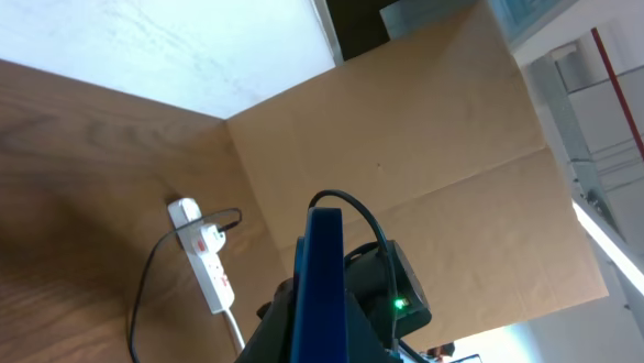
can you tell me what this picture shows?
a tilted view of a wooden surface with a white power strip and cable on it, a cardboard panel behind, and a dark blue and black gripper in front.
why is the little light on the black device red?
it's actually green, not red.
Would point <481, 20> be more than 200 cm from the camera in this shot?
nope
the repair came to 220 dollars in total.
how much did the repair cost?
220 dollars
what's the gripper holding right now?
nothing that i can see
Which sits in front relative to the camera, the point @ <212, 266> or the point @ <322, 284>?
the point @ <322, 284>
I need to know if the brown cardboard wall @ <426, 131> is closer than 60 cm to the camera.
nope
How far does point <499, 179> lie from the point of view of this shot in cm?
~89.3 cm
